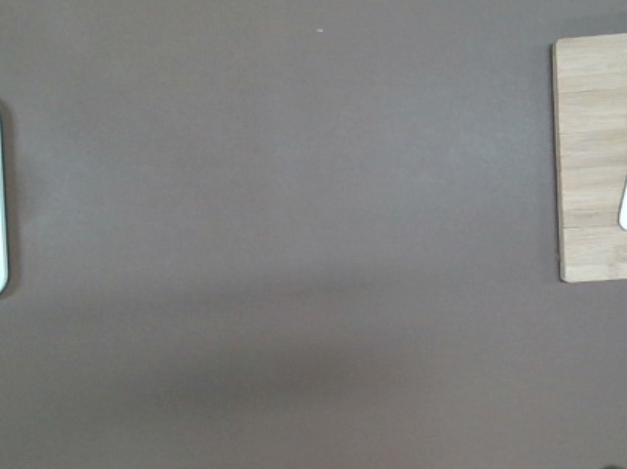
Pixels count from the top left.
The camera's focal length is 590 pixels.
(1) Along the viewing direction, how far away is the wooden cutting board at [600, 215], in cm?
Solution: 56.2
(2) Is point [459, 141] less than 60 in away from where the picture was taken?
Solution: yes
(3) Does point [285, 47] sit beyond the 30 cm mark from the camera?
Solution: yes
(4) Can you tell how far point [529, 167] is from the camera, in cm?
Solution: 57.8
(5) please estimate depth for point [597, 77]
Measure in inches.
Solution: 21.9
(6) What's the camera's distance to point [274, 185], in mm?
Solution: 617
